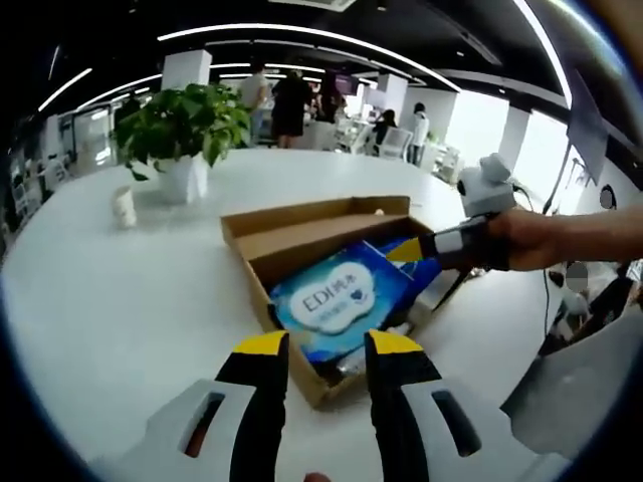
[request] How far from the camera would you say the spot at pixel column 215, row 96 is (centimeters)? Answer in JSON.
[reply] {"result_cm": 30.4}
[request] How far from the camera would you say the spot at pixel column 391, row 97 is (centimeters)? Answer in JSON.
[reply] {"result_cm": 492.6}
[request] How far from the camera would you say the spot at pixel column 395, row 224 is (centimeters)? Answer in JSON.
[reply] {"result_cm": 34.4}
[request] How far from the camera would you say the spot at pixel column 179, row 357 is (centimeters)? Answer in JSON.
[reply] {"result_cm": 17.5}
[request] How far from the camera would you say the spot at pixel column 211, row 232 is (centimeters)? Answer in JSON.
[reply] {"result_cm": 37.3}
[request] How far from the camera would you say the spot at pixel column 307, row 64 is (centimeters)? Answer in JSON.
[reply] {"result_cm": 476.0}
